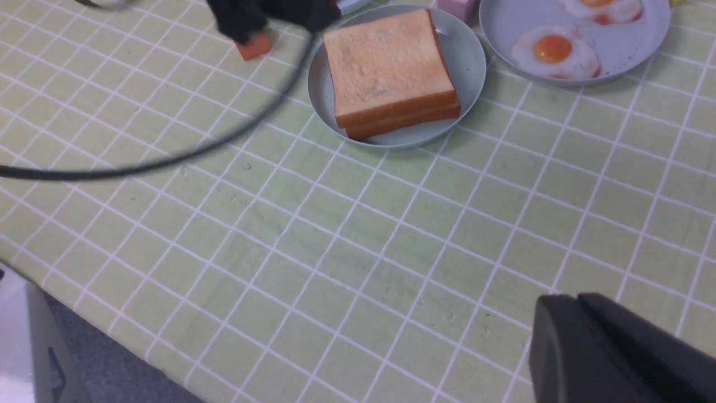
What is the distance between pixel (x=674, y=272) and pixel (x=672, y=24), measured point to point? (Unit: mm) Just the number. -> 272
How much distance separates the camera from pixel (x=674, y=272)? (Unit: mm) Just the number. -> 418
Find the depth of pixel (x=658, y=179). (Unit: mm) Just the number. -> 454
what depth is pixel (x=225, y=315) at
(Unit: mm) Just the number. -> 463
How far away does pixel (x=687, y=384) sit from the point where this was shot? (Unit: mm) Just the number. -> 80
